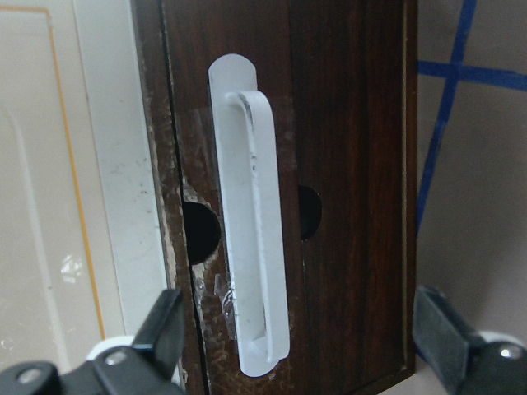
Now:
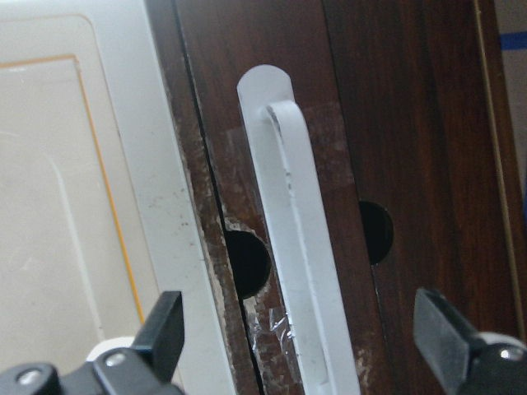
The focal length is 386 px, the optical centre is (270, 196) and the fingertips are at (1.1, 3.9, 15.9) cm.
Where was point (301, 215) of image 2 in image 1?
[261, 194]
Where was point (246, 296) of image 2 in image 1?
[195, 262]
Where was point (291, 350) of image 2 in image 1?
[230, 311]
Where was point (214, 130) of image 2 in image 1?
[183, 107]
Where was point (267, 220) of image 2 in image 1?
[222, 195]
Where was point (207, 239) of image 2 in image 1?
[166, 208]
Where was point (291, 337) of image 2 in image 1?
[231, 300]
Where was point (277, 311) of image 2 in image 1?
[222, 277]
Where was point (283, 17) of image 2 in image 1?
[254, 13]
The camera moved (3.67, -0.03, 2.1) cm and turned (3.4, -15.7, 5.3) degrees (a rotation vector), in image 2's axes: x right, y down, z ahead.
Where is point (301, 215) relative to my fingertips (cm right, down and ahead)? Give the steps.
Match in image 1: (261, 194)
Lens distortion: small
Corrected for the turn = (261, 194) rotated by (-3.4, 15.7, -5.3) degrees = (370, 213)
Disparity in x = 370 - 301 = 69 px
Pixels from centre = 370 - 270 = 100 px
Depth = (focal length · move right - pixels from centre · move ahead) / disparity = (386 · 3.67 - 100 · 2.1) / 69 = (1416.62 - 210) / 69 = 1206.62 / 69 = 17.5 cm
Right of the camera = (x - centre x) · depth / focal length = (301 - 270) · 17.5 / 386 = 1.4 cm
Down from the camera = (y - centre y) · depth / focal length = (215 - 196) · 17.5 / 386 = 0.9 cm
Offset = (right, down, depth) - fingertips = (1.4, 0.9, 17.5) - (1.1, 3.9, 15.9) = (0.3, -3.0, 1.6) cm
Would closing now pinch that exact spot? no
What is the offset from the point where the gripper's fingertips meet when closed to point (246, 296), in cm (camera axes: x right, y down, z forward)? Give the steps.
Match in image 1: (195, 262)
Lens distortion: small
Corrected for the turn = (195, 262) rotated by (-3.4, 15.7, -5.3) degrees = (309, 287)
Disparity in x = 309 - 246 = 63 px
Pixels from centre = 309 - 270 = 39 px
Depth = (focal length · move right - pixels from centre · move ahead) / disparity = (386 · 3.67 - 39 · 2.1) / 63 = (1416.62 - 81.9) / 63 = 1334.72 / 63 = 21.2 cm
Right of the camera = (x - centre x) · depth / focal length = (246 - 270) · 21.2 / 386 = -1.3 cm
Down from the camera = (y - centre y) · depth / focal length = (296 - 196) · 21.2 / 386 = 5.5 cm
Offset = (right, down, depth) - fingertips = (-1.3, 5.5, 21.2) - (1.1, 3.9, 15.9) = (-2.4, 1.6, 5.3) cm
Would closing now pinch that exact spot? no
